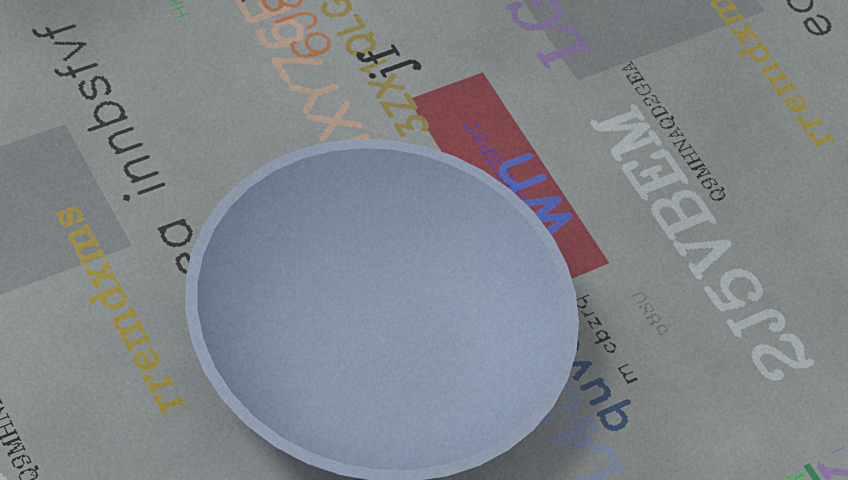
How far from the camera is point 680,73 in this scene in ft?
1.996

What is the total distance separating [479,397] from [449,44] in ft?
0.385

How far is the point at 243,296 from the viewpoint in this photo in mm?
535

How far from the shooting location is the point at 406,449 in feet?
1.709

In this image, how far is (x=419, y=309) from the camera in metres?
0.547

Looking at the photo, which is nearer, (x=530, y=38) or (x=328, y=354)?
(x=328, y=354)

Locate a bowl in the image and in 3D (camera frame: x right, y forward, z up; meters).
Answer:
[381,310], at (-0.011, 0.545, -0.018)

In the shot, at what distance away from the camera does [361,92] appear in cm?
58.7

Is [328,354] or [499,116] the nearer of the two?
[328,354]

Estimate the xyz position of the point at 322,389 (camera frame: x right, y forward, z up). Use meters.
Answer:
(-0.026, 0.530, -0.038)

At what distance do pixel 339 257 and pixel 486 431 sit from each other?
6.5 centimetres

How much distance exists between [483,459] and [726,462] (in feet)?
0.246

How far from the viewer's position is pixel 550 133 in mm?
590

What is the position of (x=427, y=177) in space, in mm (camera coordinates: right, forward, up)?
(1, 550, 16)

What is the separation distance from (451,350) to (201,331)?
7.0 cm

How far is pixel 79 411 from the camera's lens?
521mm

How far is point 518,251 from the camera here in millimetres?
544

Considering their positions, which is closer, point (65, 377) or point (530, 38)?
point (65, 377)
